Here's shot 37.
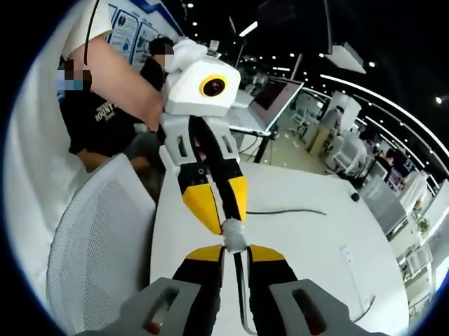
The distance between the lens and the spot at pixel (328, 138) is 2.840 m.
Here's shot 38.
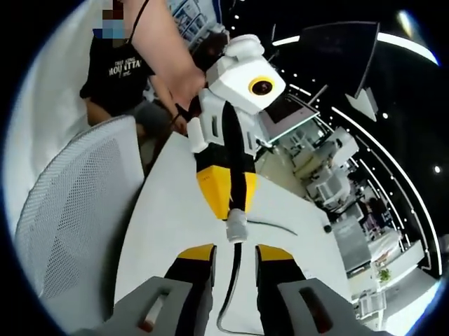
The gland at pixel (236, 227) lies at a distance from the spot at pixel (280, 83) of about 0.157 m.
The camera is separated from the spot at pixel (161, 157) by 0.396 m.
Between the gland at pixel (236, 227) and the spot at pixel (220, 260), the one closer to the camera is the gland at pixel (236, 227).
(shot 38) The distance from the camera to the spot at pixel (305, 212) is 0.746 m.
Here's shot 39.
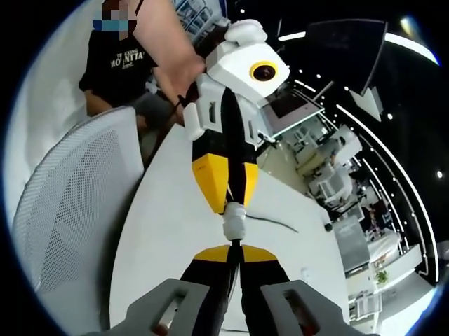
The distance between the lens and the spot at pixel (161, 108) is 0.797 m.
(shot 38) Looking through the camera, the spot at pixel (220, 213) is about 0.130 m away.
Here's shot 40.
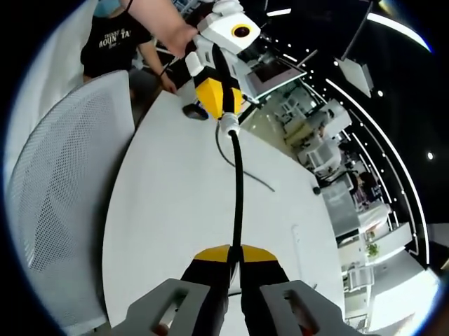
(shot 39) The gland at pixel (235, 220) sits 0.116 m from the camera.
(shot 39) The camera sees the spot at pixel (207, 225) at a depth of 0.337 m.
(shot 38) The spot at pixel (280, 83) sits 0.137 m from the camera.
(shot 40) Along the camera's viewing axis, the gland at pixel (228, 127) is 0.146 m out.
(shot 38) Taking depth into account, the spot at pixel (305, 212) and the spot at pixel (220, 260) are 0.634 m apart.
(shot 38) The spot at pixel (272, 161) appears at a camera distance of 3.063 m.
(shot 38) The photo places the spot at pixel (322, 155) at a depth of 2.923 m.
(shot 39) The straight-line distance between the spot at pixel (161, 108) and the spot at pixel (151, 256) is 0.861 m.
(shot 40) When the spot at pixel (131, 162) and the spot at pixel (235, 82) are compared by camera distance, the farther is the spot at pixel (131, 162).
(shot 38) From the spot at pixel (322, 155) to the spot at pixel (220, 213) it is 3.535 m.
